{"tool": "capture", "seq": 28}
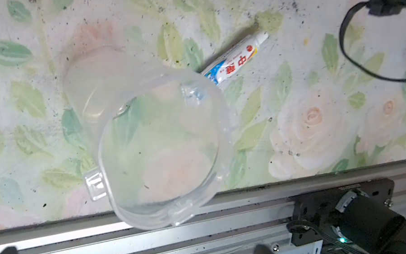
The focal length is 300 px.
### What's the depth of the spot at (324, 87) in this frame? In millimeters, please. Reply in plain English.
Estimated at 428 millimetres.

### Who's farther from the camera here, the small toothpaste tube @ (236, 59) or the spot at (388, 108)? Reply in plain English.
That's the spot at (388, 108).

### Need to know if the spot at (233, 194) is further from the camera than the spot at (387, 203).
no

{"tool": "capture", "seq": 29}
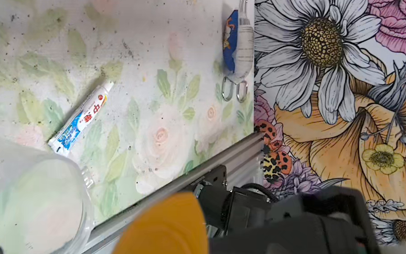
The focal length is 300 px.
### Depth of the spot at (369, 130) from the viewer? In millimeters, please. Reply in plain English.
724 millimetres from the camera.

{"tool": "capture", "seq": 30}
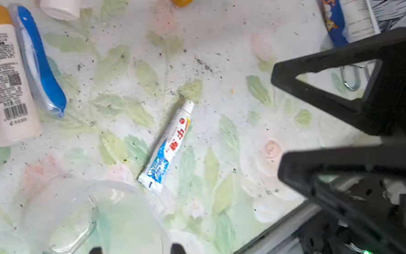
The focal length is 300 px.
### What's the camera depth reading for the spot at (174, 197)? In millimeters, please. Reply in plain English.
About 351 millimetres.

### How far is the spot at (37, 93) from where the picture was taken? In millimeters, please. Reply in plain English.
Depth: 269 millimetres.

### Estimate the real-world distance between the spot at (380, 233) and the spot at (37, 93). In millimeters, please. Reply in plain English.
271 millimetres or so.

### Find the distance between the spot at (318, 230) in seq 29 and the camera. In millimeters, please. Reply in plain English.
I'd estimate 158 millimetres.

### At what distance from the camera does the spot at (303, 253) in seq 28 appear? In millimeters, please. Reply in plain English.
Looks like 501 millimetres.

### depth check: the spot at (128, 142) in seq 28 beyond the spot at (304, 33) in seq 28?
no

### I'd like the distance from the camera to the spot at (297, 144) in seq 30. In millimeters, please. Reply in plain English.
Roughly 477 millimetres from the viewpoint.

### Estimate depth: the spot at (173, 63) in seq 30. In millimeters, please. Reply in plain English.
Roughly 366 millimetres from the viewpoint.

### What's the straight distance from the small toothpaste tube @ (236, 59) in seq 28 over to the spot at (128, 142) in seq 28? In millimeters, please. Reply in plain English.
approx 134 millimetres

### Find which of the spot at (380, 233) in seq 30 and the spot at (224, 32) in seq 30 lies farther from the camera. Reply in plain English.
The spot at (224, 32) in seq 30 is further.

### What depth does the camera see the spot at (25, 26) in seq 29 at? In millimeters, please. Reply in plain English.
Maybe 271 millimetres.

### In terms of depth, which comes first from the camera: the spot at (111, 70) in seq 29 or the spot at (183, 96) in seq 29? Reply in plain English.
the spot at (111, 70) in seq 29

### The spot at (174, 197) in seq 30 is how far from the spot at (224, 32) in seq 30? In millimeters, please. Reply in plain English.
Roughly 216 millimetres in a straight line.

